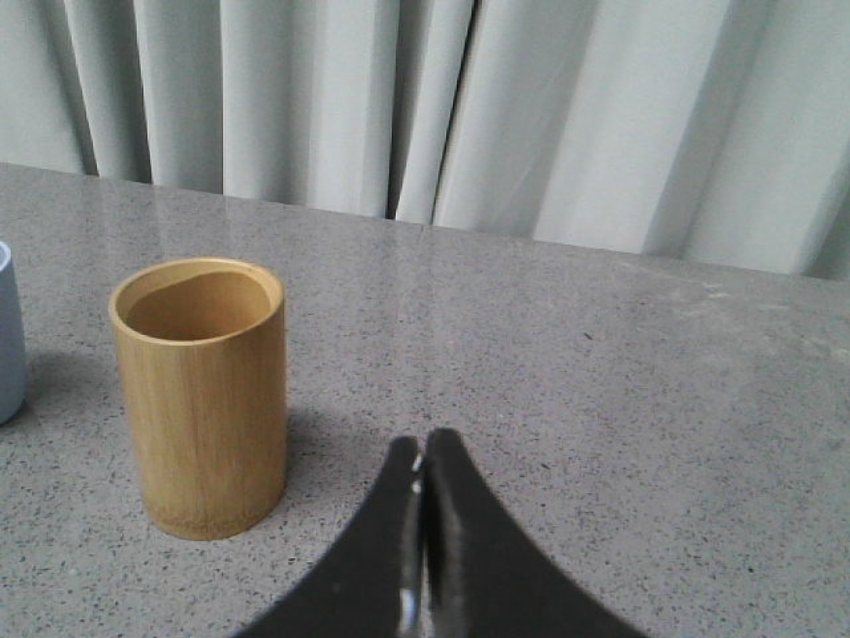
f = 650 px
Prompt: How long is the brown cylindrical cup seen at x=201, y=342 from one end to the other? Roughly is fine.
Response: 147 mm

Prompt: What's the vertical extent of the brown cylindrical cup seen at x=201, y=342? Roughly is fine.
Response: 128 mm

